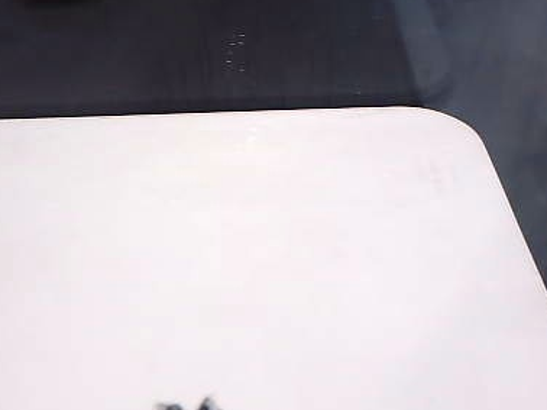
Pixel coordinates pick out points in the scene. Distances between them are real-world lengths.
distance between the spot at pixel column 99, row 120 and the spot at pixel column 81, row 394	22.2 cm.
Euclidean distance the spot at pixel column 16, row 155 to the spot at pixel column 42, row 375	18.2 cm.
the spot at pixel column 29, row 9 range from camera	41.8 cm.
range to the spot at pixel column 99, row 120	46.2 cm.
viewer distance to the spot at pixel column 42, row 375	30.5 cm.
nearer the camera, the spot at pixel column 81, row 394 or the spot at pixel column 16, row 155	The spot at pixel column 81, row 394.
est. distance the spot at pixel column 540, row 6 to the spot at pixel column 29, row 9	33.6 cm.
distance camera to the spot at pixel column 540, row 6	43.3 cm.
